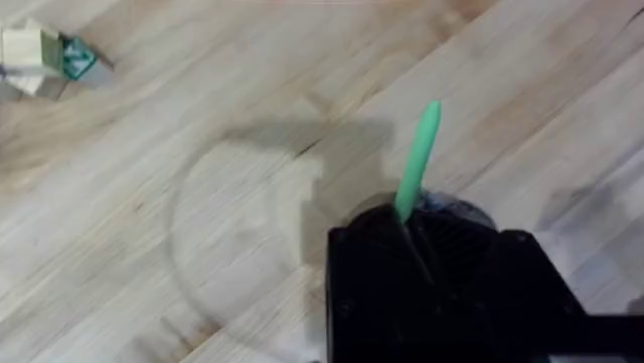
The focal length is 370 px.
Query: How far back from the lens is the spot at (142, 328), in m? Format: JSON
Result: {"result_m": 0.366}
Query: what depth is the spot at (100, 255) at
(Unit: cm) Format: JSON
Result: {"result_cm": 36.4}
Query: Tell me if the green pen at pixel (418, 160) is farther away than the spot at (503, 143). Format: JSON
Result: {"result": false}
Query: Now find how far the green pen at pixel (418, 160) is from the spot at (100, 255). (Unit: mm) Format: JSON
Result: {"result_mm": 330}
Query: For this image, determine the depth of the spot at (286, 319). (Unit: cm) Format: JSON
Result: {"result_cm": 37.7}
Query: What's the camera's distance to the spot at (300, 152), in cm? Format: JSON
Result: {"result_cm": 37.8}
